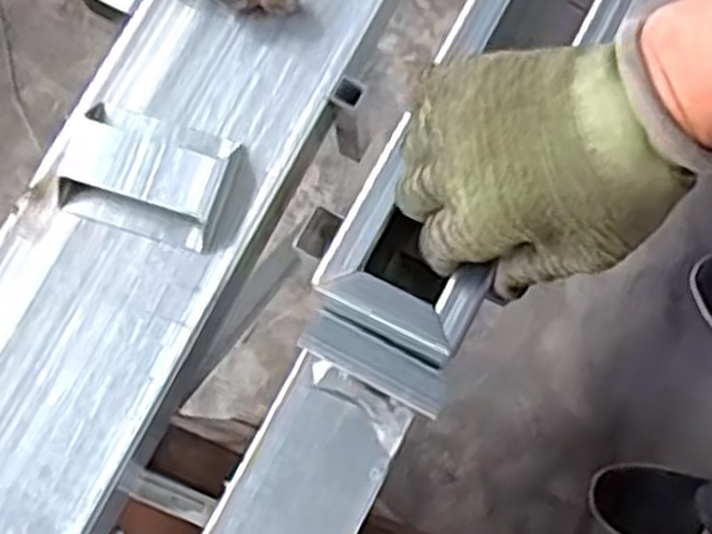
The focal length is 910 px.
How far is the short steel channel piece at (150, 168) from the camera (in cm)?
59.4
